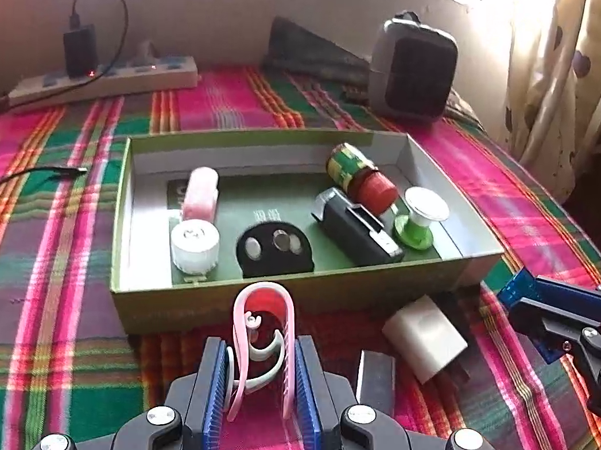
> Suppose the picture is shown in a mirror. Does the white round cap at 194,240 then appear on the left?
no
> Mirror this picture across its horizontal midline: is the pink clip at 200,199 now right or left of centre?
left
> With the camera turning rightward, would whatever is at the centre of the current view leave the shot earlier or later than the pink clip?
later
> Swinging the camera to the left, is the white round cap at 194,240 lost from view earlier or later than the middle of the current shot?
later
